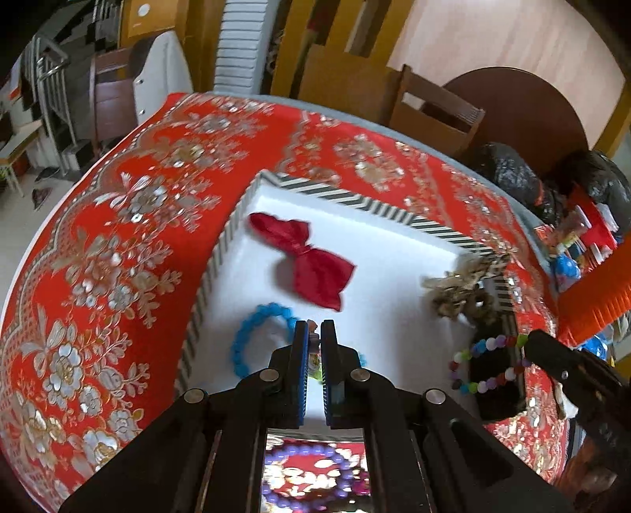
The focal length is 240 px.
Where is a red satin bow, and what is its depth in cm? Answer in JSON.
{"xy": [320, 273], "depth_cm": 19.7}
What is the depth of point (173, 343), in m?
0.159
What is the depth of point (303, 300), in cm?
20.7
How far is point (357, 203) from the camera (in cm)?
25.6
